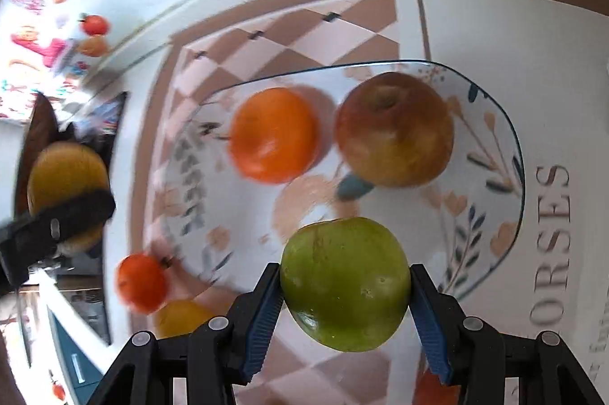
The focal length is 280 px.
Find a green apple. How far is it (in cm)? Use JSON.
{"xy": [347, 282], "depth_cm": 9.5}
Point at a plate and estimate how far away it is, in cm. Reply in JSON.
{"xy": [504, 208], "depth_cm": 14.1}
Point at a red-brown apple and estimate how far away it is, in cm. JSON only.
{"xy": [394, 127], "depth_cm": 12.3}
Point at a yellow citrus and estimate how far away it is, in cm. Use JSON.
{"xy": [181, 318], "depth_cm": 16.7}
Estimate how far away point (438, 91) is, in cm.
16.3
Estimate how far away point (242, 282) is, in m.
0.18
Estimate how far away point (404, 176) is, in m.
0.13
